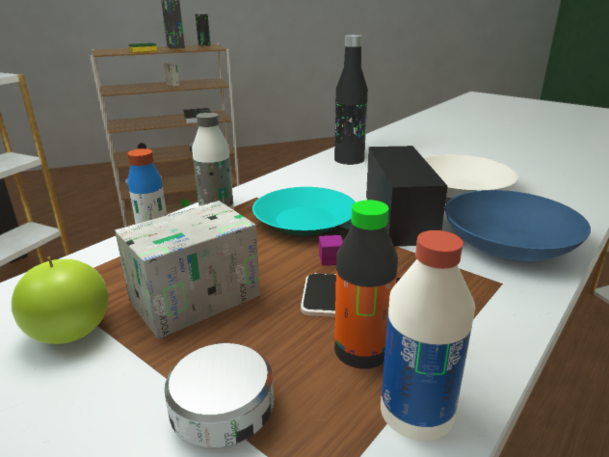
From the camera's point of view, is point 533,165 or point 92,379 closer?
point 92,379

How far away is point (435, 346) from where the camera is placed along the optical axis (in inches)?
12.75

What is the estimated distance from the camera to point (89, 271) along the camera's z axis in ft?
1.523

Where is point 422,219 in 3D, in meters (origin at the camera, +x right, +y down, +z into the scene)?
(0.154, -0.012, 0.620)

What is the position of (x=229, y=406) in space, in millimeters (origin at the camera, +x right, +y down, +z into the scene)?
(-55, 131, 354)

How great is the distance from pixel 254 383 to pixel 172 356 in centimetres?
11.7

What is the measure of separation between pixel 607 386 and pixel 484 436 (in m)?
1.202

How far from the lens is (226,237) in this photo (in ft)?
1.580

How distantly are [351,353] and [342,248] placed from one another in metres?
0.100

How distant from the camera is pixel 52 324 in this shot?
1.419 ft

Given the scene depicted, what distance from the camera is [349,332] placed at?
1.385 feet

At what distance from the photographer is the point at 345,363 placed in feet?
1.447

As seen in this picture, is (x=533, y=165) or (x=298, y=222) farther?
(x=533, y=165)

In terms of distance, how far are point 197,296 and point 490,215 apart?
0.440 m

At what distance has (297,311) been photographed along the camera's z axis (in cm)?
51.2

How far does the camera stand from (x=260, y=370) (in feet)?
1.267
